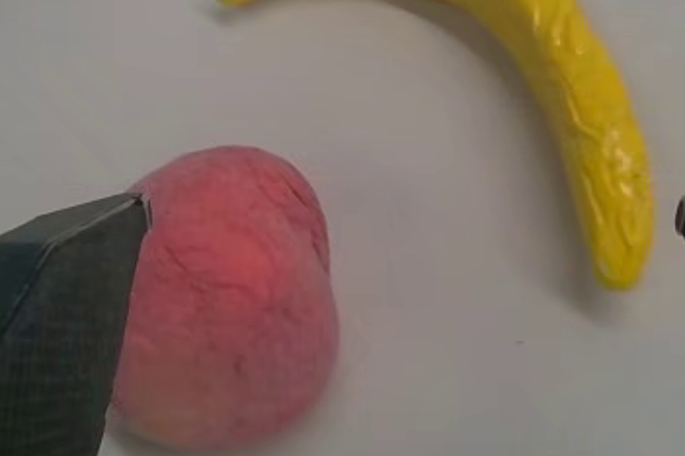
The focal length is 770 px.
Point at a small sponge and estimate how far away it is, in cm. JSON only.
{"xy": [231, 328], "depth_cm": 14.9}
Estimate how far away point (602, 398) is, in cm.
19.0
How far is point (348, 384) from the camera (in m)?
0.20
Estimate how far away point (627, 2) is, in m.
0.26
